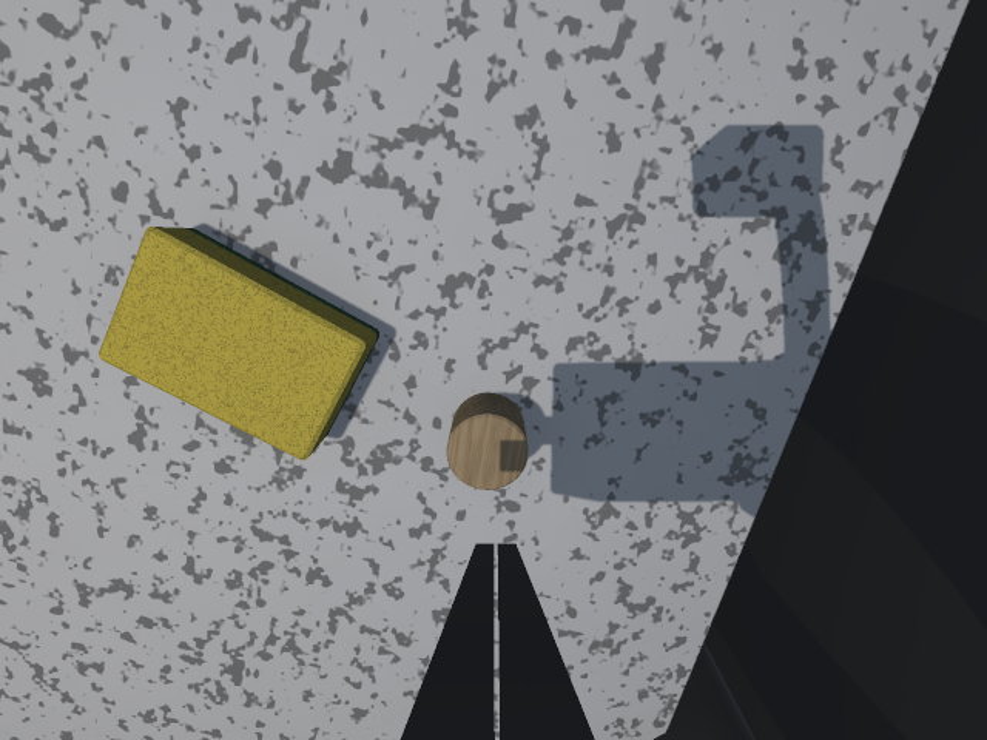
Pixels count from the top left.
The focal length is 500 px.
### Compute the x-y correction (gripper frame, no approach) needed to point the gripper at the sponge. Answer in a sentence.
Adjust 11.3 cm left and 4.6 cm up.

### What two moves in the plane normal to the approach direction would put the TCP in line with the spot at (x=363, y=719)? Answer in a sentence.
That's 8.1 cm left and 19.9 cm down.

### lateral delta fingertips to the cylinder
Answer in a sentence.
My estimate is 0.3 cm left.

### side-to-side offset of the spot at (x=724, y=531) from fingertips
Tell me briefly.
12.7 cm right, more or less.

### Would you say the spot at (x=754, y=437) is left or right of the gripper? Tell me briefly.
Right, judging by the image.

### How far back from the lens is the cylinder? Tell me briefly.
Somewhere near 22.7 cm.

